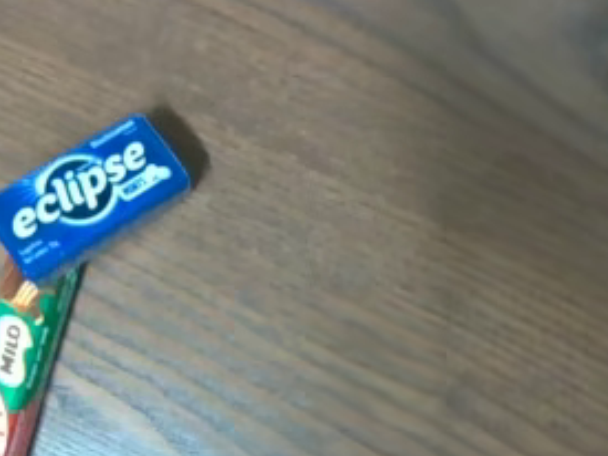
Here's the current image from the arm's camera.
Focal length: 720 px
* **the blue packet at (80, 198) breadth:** 4 cm
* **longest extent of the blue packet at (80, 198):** 8 cm
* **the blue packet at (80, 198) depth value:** 29 cm
